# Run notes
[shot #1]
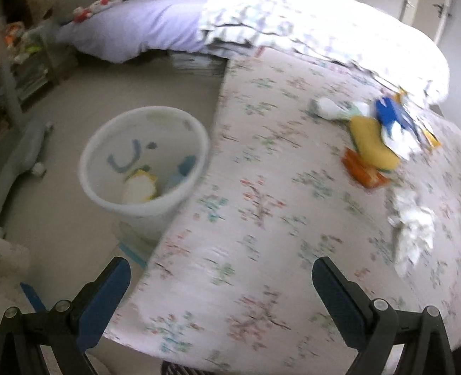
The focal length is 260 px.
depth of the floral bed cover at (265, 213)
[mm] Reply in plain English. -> The floral bed cover at (265, 213) sits about 222 mm away.
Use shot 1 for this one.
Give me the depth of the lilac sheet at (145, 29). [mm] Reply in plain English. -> 657 mm from the camera.
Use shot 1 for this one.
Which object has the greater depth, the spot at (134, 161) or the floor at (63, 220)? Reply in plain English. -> It would be the floor at (63, 220).
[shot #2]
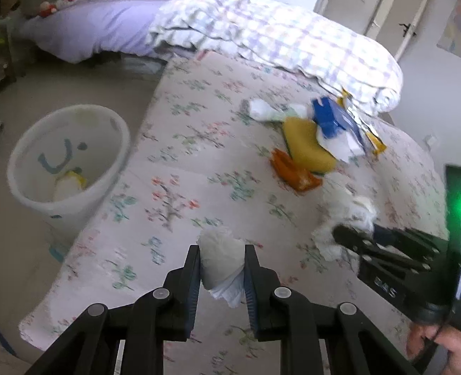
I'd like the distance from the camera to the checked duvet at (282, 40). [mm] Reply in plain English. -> Approximately 425 mm.
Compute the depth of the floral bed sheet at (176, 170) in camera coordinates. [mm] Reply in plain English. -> Somewhere near 232 mm.
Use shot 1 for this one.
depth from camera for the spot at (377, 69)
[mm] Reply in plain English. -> I'd estimate 365 mm.
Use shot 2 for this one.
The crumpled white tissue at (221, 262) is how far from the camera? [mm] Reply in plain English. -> Depth: 98 mm.
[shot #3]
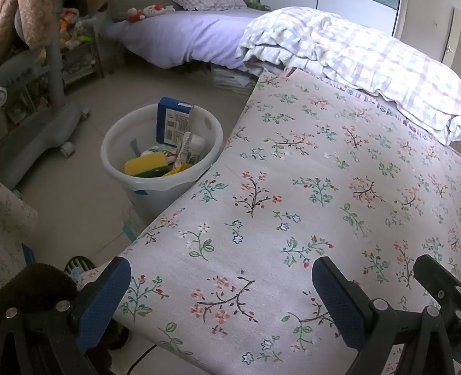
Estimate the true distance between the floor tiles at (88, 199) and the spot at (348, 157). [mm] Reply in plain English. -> It's about 689 mm.
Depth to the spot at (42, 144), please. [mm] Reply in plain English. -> 619 mm from the camera.
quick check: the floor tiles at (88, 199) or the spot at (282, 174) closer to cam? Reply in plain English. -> The spot at (282, 174) is closer.
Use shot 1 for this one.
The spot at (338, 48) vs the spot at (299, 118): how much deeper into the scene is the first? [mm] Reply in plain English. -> Depth difference is 76 mm.
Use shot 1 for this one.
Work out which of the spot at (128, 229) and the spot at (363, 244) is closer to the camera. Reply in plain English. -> The spot at (363, 244) sits closer.
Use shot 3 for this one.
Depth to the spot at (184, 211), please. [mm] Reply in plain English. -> Around 227 mm.
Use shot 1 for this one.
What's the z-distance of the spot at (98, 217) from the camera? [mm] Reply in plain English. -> It's 542 mm away.
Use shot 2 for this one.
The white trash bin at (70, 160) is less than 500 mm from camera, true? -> yep
